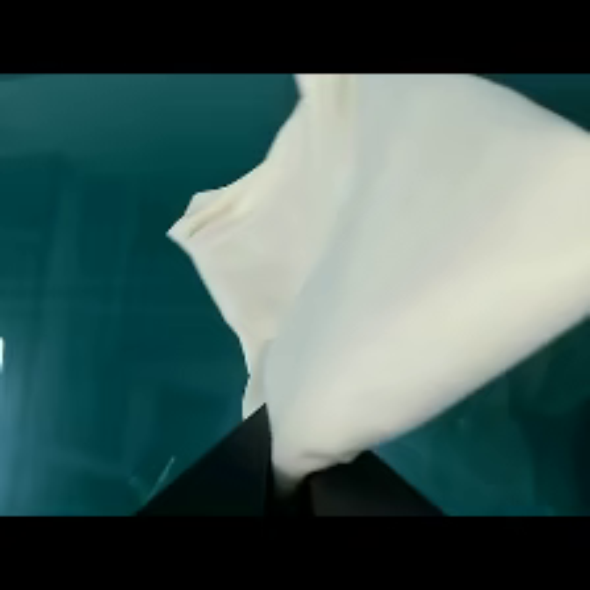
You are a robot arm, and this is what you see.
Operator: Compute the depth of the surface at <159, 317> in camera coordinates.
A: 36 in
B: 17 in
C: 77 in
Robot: B
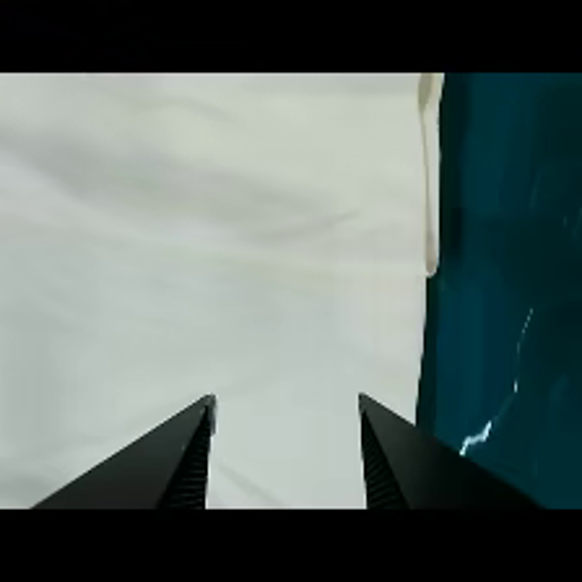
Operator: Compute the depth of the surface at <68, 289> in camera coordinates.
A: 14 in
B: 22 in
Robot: A
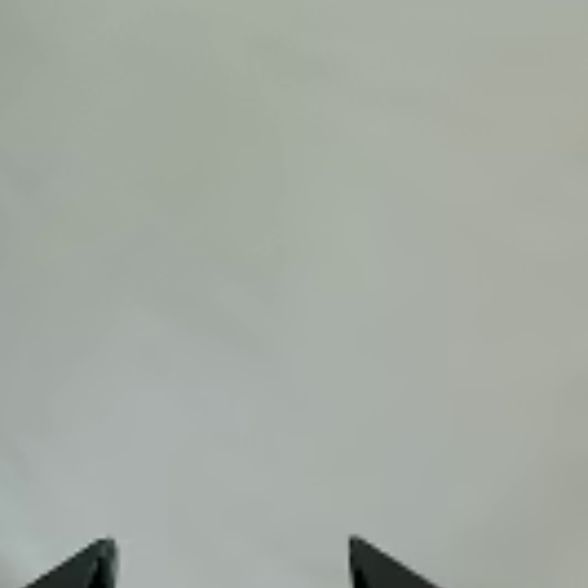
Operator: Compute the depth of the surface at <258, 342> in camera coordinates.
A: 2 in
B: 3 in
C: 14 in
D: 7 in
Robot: C
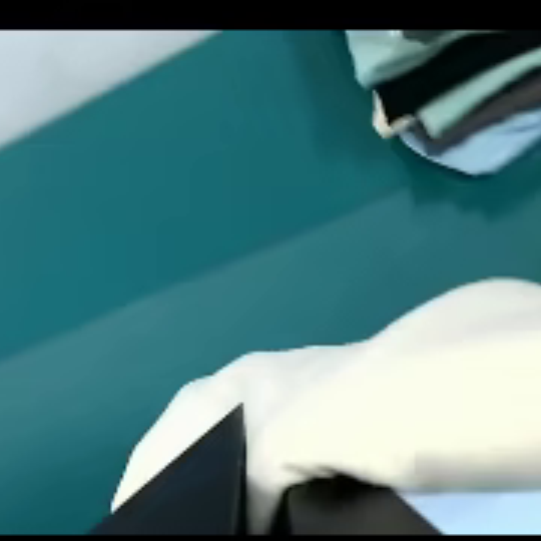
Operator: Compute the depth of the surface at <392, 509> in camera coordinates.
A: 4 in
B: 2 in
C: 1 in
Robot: A
